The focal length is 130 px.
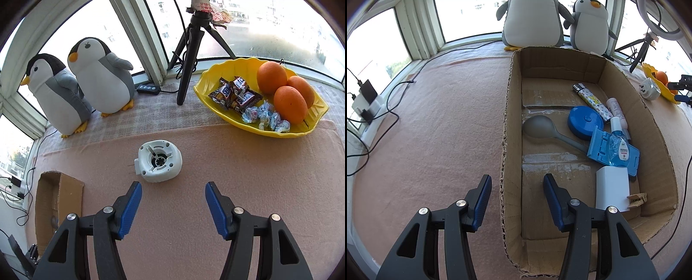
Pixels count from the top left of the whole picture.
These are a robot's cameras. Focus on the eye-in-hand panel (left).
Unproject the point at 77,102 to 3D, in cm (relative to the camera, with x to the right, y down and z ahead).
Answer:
(-26.5, -13.0, 28.2)

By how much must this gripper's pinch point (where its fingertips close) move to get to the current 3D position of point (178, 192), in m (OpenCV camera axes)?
(0.006, 0.028, 0.063)

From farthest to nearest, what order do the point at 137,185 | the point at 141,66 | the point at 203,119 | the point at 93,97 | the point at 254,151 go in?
the point at 141,66 → the point at 93,97 → the point at 203,119 → the point at 254,151 → the point at 137,185

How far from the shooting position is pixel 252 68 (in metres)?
0.23

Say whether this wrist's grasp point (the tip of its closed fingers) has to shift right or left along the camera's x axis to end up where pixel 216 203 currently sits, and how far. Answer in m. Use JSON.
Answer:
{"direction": "right", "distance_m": 0.029}

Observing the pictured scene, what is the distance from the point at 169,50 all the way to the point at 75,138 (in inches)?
14.64

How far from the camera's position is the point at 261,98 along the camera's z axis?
8.13 inches

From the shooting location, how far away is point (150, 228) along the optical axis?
176 millimetres

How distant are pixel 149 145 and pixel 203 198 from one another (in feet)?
0.36

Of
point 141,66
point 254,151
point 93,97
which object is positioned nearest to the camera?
point 254,151

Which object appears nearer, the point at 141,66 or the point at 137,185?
the point at 137,185

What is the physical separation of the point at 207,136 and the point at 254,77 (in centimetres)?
19.3

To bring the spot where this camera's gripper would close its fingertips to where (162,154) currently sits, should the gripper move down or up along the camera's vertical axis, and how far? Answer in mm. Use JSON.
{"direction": "up", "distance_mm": 29}

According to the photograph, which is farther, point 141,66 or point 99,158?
point 141,66

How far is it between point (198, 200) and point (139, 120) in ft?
0.67

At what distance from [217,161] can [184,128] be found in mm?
85

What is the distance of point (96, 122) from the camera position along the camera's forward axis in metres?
0.33

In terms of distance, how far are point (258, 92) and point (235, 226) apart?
0.28 meters

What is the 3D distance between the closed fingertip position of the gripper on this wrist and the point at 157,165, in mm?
69

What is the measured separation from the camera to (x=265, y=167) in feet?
0.56

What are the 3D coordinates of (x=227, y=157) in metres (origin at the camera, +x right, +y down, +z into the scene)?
(0.085, 0.012, 0.196)

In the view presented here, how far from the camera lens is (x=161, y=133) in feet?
0.80

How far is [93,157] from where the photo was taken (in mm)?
269

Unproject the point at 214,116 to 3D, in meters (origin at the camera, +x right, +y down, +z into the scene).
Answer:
(0.079, -0.061, 0.237)

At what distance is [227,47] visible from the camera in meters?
0.22

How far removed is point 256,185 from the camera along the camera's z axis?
6.46 inches
